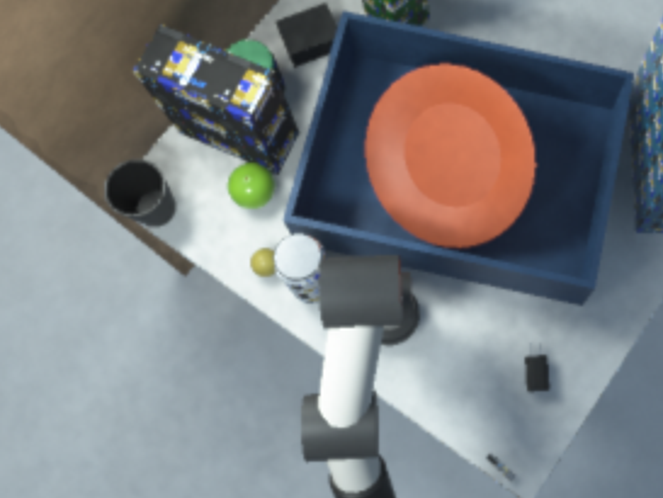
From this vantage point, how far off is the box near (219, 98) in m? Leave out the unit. 1.20
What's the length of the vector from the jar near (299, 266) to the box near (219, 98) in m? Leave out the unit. 0.22
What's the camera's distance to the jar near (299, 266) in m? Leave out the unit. 1.21
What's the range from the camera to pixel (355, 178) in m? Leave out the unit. 1.38
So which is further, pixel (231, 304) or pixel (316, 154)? pixel (231, 304)
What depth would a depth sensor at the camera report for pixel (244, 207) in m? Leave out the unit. 1.36
